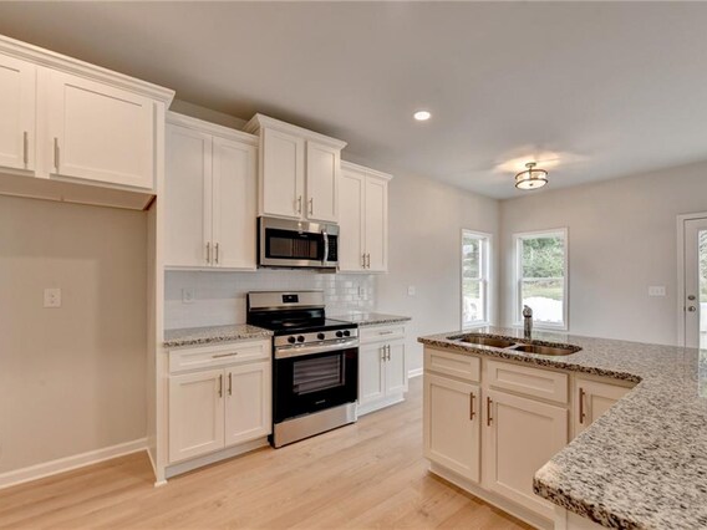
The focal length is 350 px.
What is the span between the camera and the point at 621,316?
458 cm

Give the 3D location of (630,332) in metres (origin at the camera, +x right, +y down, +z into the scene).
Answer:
(3.67, 0.90, 4.51)

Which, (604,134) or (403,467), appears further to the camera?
(604,134)

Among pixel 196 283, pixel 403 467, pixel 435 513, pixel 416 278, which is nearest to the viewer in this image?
pixel 435 513

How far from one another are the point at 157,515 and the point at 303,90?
2.89 meters

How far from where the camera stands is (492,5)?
1.81 meters

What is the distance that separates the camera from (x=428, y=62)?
2313 millimetres

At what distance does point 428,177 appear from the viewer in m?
4.86

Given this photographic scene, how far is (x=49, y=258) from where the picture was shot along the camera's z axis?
8.10ft

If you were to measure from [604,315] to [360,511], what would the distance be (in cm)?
445

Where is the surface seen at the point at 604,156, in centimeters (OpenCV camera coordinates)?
(284, -123, 386)

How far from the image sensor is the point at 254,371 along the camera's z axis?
2.68 metres

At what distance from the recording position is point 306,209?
3.17 meters

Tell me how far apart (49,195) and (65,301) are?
708mm

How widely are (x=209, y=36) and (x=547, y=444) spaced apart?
294 centimetres

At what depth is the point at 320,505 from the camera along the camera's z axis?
2083mm

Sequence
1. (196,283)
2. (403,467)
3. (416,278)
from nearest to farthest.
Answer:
(403,467)
(196,283)
(416,278)

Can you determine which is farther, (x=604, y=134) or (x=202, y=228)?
(x=604, y=134)

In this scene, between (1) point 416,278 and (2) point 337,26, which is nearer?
(2) point 337,26

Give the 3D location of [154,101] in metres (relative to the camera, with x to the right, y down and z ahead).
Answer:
(-1.25, -1.03, 2.31)

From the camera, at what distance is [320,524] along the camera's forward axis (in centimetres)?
193

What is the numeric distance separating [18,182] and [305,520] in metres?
2.50

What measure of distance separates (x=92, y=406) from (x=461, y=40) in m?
3.46
